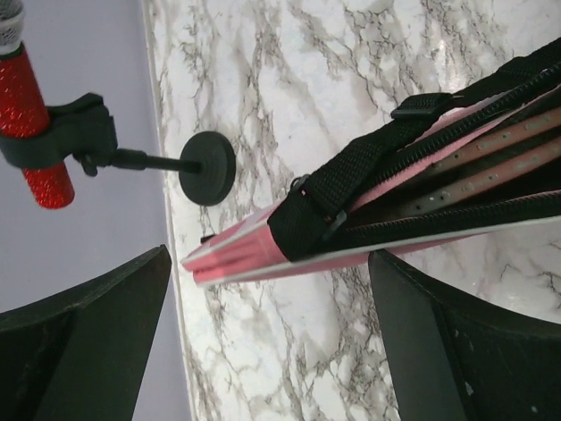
Question: As seen in the photo, which lies farther from the camera: the spot at pixel (392,393) or the spot at pixel (155,71)? Answer in a sentence.
Answer: Between the spot at pixel (392,393) and the spot at pixel (155,71), the more distant from the lens is the spot at pixel (155,71).

Question: As seen in the photo, which lies farther from the camera: the spot at pixel (154,113) or the spot at pixel (143,162)? Answer in a sentence.
Answer: Between the spot at pixel (154,113) and the spot at pixel (143,162), the more distant from the lens is the spot at pixel (154,113).

Question: As seen in the photo, which lies farther from the camera: the spot at pixel (238,182) or the spot at pixel (526,302)? Answer in a sentence.
Answer: Between the spot at pixel (238,182) and the spot at pixel (526,302), the more distant from the lens is the spot at pixel (238,182).

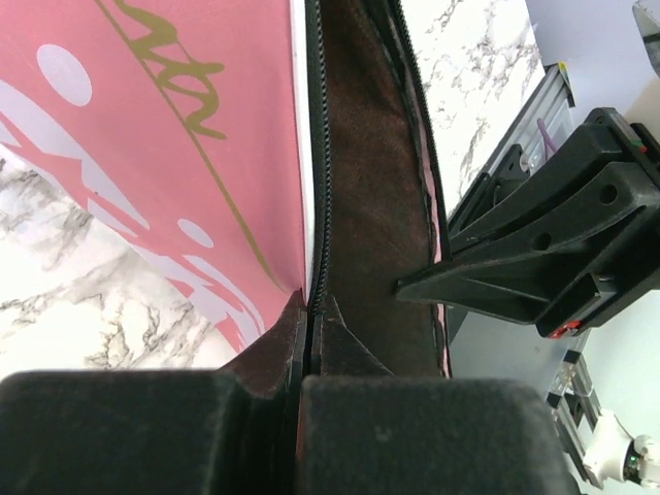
Question: As seen in the photo, which lies farther from the camera: the spot at pixel (22,183) or the spot at pixel (333,385)? Answer in a sentence.
Answer: Between the spot at pixel (22,183) and the spot at pixel (333,385), the more distant from the lens is the spot at pixel (22,183).

Question: As seen in the photo, which lies farther from the camera: the spot at pixel (61,312) or the spot at pixel (274,373)? Answer in a sentence.
Answer: Between the spot at pixel (61,312) and the spot at pixel (274,373), the more distant from the lens is the spot at pixel (61,312).

Question: As seen in the photo, which lies farther from the camera: the spot at pixel (449,243) or the spot at pixel (93,251)? Answer in a sentence.
Answer: Between the spot at pixel (449,243) and the spot at pixel (93,251), the more distant from the lens is the spot at pixel (93,251).

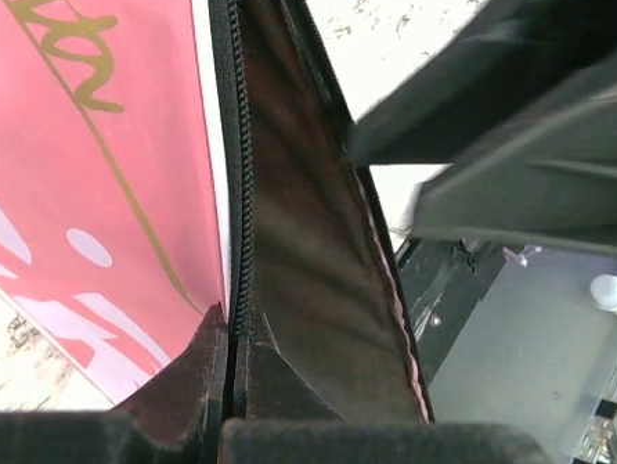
Question: As seen in the photo, which lies farther from the camera: the spot at pixel (175,406) or the spot at pixel (590,286)? Answer in a sentence.
Answer: Between the spot at pixel (175,406) and the spot at pixel (590,286), the more distant from the lens is the spot at pixel (590,286).

Question: As seen in the photo, which lies farther from the camera: the spot at pixel (549,101) or the spot at pixel (473,412)? Answer in a sentence.
Answer: Between the spot at pixel (549,101) and the spot at pixel (473,412), the more distant from the lens is the spot at pixel (473,412).

Question: As seen in the photo, which lies farther from the camera: the spot at pixel (576,13) or the spot at pixel (58,366)? Answer in a sentence.
Answer: Between the spot at pixel (576,13) and the spot at pixel (58,366), the more distant from the lens is the spot at pixel (58,366).

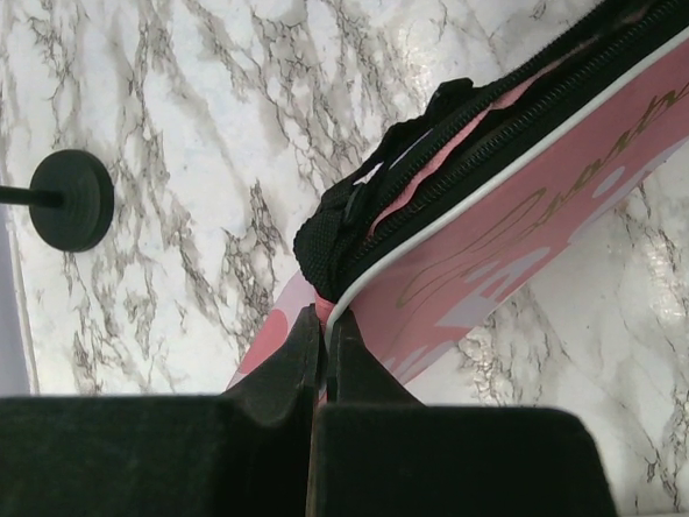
Question: As seen in the photo, which lies farther from the camera: the spot at pixel (583,362) or the spot at pixel (29,460)? Answer in a sentence.
Answer: Between the spot at pixel (583,362) and the spot at pixel (29,460), the more distant from the lens is the spot at pixel (583,362).

Question: As seen in the photo, which lies farther from the camera: the spot at pixel (545,83) or the spot at pixel (192,307)? Answer in a sentence.
Answer: Between the spot at pixel (545,83) and the spot at pixel (192,307), the more distant from the lens is the spot at pixel (192,307).

Question: As seen in the photo, which lies farther from the camera: the spot at pixel (684,164) or the spot at pixel (363,144)? Answer in a sentence.
Answer: Between the spot at pixel (684,164) and the spot at pixel (363,144), the more distant from the lens is the spot at pixel (363,144).

